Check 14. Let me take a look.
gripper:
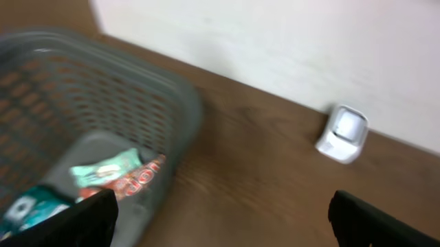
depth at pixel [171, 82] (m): 0.314
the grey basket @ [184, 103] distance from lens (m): 0.307
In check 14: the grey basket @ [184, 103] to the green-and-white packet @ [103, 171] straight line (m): 0.265
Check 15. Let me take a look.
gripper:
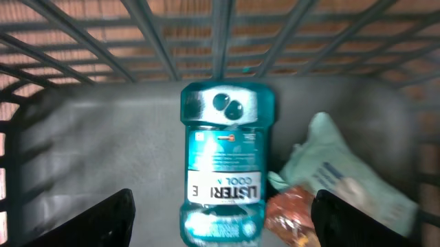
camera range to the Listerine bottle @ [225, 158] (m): 0.173
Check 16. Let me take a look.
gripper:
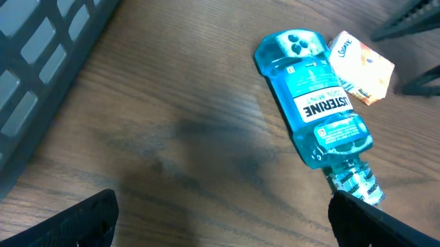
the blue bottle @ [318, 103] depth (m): 0.198
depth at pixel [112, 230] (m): 0.099
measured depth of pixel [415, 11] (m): 0.199
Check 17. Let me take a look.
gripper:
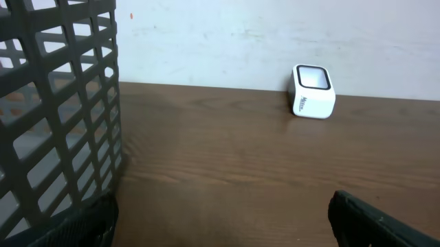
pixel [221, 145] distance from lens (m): 0.398
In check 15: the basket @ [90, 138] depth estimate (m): 0.205
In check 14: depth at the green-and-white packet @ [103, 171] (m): 0.448
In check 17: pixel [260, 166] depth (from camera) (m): 0.360
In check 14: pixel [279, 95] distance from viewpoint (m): 0.675
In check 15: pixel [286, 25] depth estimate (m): 0.113
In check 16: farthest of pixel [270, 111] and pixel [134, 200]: pixel [270, 111]
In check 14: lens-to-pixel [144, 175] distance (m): 0.456
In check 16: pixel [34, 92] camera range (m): 0.133
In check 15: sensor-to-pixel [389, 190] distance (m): 0.196
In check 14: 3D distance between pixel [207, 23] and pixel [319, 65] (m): 0.298
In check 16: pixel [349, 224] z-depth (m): 0.080
